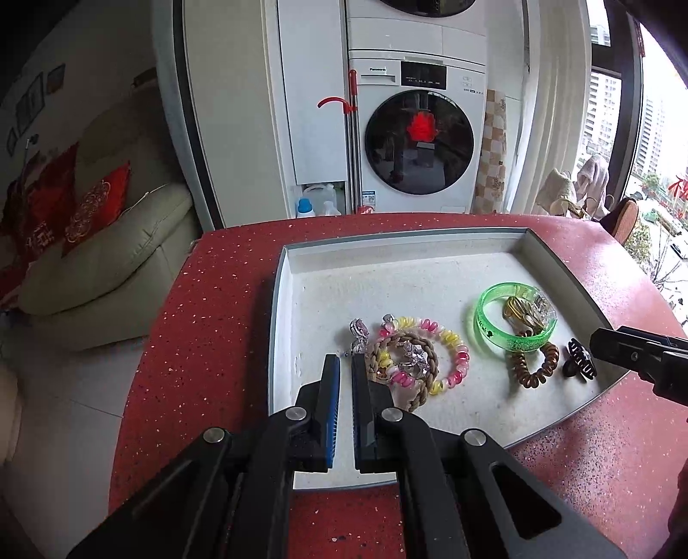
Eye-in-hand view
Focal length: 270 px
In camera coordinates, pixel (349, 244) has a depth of 259 mm.
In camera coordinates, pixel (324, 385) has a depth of 99 mm.
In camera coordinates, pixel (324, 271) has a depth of 273 mm.
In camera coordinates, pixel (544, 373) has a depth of 147 mm.
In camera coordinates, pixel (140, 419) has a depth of 159 mm.
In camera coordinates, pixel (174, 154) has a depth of 841 mm.
